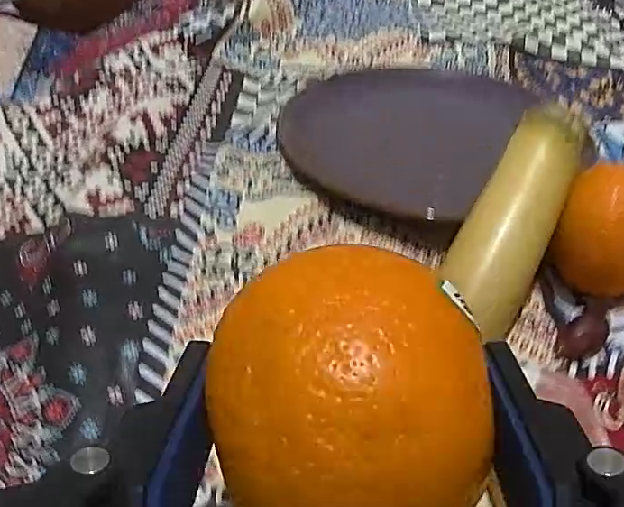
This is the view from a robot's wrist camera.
Prompt: ok so the surface at (x=295, y=86) and the surface at (x=132, y=484), which one is further away from the camera in this shot
Use a full sentence.
Response: Comparing how far the surface at (x=295, y=86) and the surface at (x=132, y=484) are from the camera, the farther is the surface at (x=295, y=86).

Prompt: The surface at (x=295, y=86) from the surface at (x=132, y=484), distance? Use a full sentence.
Response: distance from the surface at (x=295, y=86) to the surface at (x=132, y=484) is roughly 362 millimetres

Prompt: How far is the surface at (x=584, y=405) from me, looking through this camera? Use a full sentence.
Response: The surface at (x=584, y=405) has a depth from the camera of 186 millimetres.

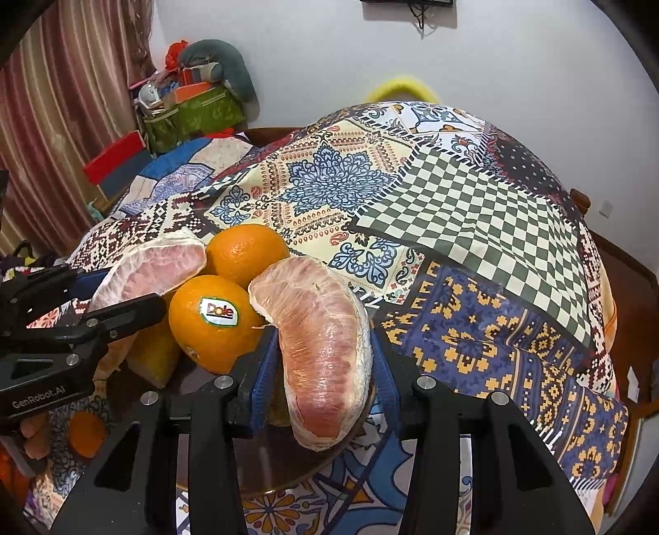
Prompt: ok so the surface at (x=208, y=300) and the surface at (x=164, y=243), which one is further away from the camera in this shot
Use a full sentence.
Response: Comparing how far the surface at (x=208, y=300) and the surface at (x=164, y=243) are from the camera, the farther is the surface at (x=164, y=243).

Prompt: The surface at (x=208, y=300) from the surface at (x=522, y=300), distance? Use a full sentence.
Response: distance from the surface at (x=208, y=300) to the surface at (x=522, y=300) is roughly 226 millimetres

Prompt: How far is the surface at (x=522, y=300) from me, looking through this camera? Use a full sentence.
Response: The surface at (x=522, y=300) has a depth from the camera of 160 millimetres.

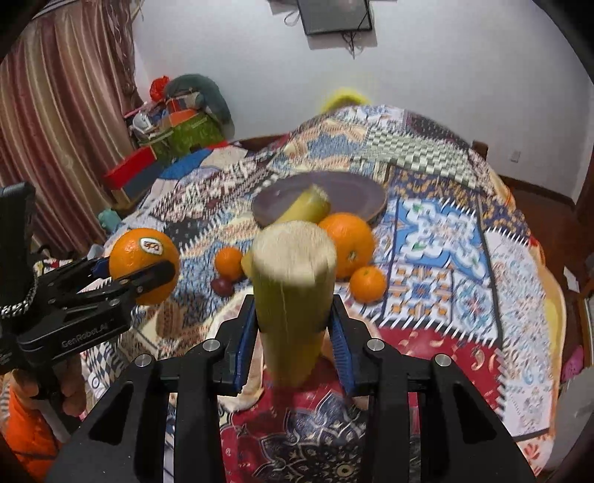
Prompt: ok so the surface at (x=137, y=92) and the surface at (x=322, y=197), which one is further away from the camera in this shot
Use a full sentence.
Response: Comparing how far the surface at (x=137, y=92) and the surface at (x=322, y=197) are from the camera, the farther is the surface at (x=137, y=92).

Prompt: The surface at (x=137, y=92) from the surface at (x=194, y=148), distance? Use a full sentence.
Response: distance from the surface at (x=137, y=92) to the surface at (x=194, y=148) is roughly 1159 millimetres

Prompt: How far is the surface at (x=293, y=385) from me, looking through this camera? Use a full sentence.
Response: The surface at (x=293, y=385) has a depth from the camera of 138 millimetres.

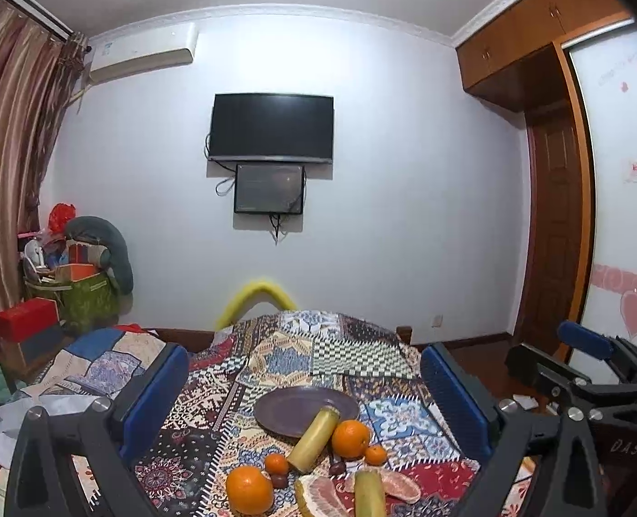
Prompt: ok so the surface at (x=318, y=384) and the surface at (x=364, y=48), which one is further away from the camera in this shot
Use a full sentence.
Response: Comparing how far the surface at (x=318, y=384) and the surface at (x=364, y=48) are from the camera, the farther is the surface at (x=364, y=48).

Prompt: The surface at (x=421, y=192) from the surface at (x=182, y=159), distance? Use a full sentence.
Response: distance from the surface at (x=421, y=192) to the surface at (x=182, y=159) is roughly 1560 millimetres

Prompt: How far is the surface at (x=182, y=159) from me, looking through this camera? Use a full sentence.
Response: The surface at (x=182, y=159) has a depth from the camera of 1504 millimetres.

